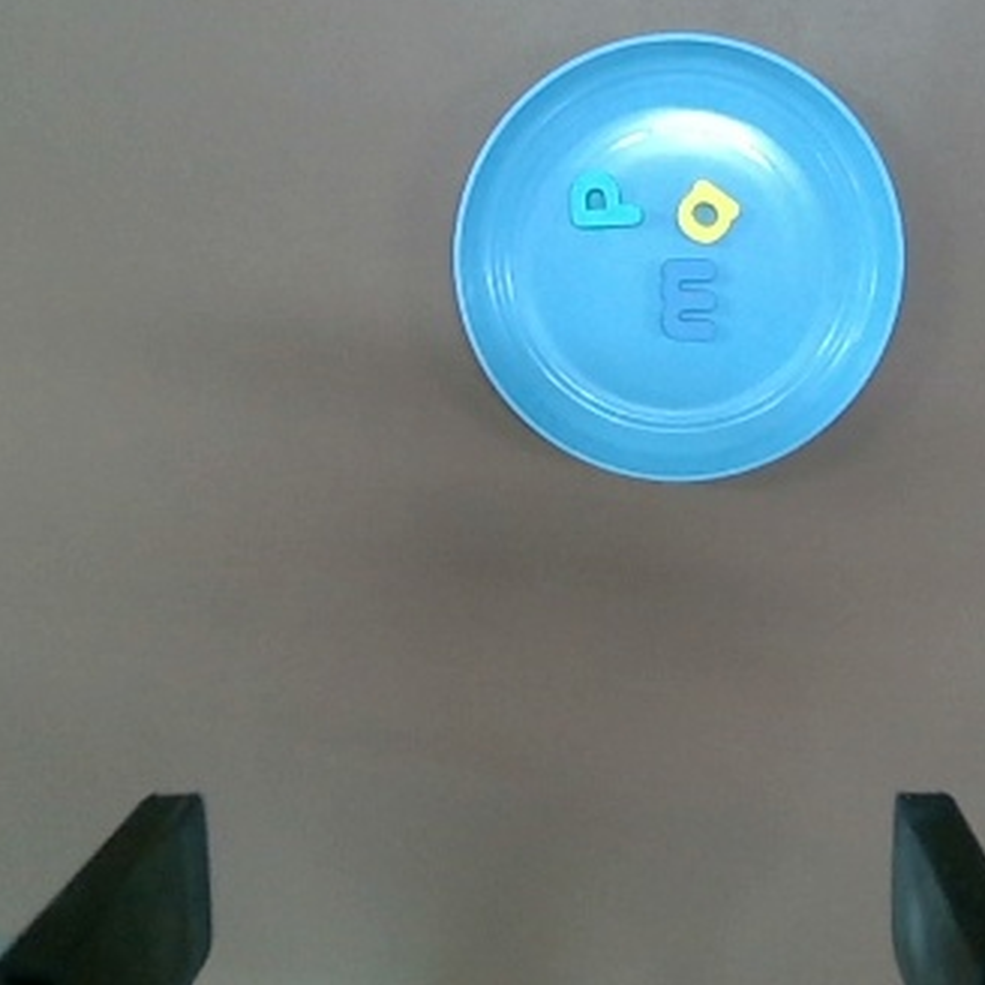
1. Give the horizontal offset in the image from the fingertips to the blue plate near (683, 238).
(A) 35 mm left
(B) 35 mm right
(B)
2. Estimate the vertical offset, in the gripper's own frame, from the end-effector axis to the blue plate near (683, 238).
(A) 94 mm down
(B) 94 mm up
(B)
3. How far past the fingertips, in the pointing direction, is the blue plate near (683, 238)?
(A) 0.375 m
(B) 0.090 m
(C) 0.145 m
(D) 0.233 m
(A)
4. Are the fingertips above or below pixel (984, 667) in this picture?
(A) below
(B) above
(A)
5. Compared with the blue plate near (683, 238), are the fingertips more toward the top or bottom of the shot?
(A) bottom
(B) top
(A)
